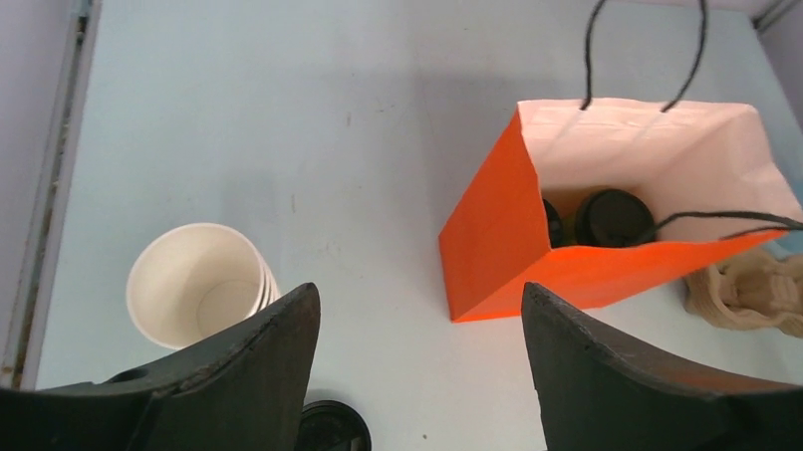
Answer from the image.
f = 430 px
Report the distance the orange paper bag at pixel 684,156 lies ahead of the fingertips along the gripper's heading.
Around 0.242 m forward.
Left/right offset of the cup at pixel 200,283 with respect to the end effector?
Around 0.189 m to the left.
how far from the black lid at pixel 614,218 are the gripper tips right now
I'd put it at 0.350 m.
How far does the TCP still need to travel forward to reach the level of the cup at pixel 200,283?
The cup at pixel 200,283: 0.122 m.
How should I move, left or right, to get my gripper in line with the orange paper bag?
The orange paper bag? right.
